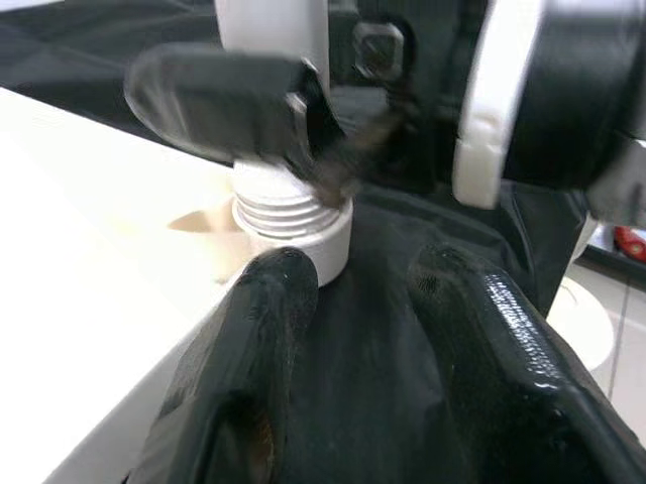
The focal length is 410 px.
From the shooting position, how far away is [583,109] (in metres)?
0.086

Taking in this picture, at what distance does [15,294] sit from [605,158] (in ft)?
0.817

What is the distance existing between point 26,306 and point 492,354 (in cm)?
21.9

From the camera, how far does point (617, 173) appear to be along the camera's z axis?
0.298 feet

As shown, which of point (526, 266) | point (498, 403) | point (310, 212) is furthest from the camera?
point (526, 266)

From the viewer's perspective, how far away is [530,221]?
0.786ft

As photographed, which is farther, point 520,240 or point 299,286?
point 520,240

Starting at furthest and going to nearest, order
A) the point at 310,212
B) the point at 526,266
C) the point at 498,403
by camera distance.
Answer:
the point at 526,266 → the point at 310,212 → the point at 498,403

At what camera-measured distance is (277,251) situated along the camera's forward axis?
0.093 m

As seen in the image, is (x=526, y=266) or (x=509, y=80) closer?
(x=509, y=80)

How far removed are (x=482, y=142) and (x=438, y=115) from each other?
12 mm

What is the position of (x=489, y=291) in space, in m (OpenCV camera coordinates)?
(0.027, 0.008, 0.069)

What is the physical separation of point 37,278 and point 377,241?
7.03 inches

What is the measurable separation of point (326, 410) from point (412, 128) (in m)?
0.112

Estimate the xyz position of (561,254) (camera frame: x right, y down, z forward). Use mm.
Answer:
(135, 6, 238)

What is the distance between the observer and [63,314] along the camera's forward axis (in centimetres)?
19.1

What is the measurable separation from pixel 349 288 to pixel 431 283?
0.118 m

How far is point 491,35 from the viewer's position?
0.281ft

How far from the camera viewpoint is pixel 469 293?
0.230 feet

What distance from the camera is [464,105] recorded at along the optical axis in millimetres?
91

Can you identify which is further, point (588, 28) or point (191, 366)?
point (588, 28)

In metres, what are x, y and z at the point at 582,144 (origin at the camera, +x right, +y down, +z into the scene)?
(0.056, -0.022, 0.090)

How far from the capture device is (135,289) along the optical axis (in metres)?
0.196
